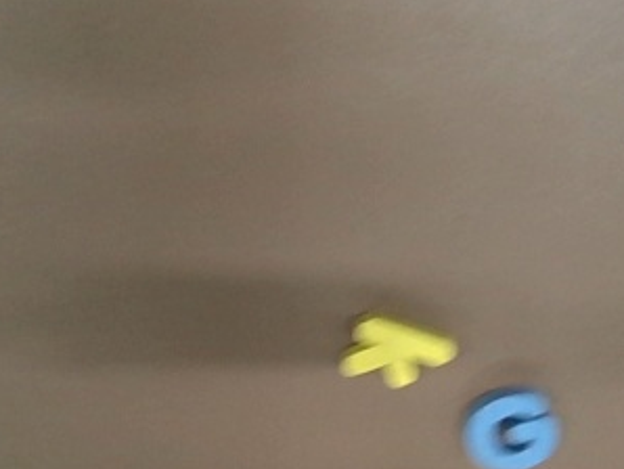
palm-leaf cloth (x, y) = Not in frame.
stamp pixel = Can't see any stamp.
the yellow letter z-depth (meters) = 0.28
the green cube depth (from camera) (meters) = Not in this picture.
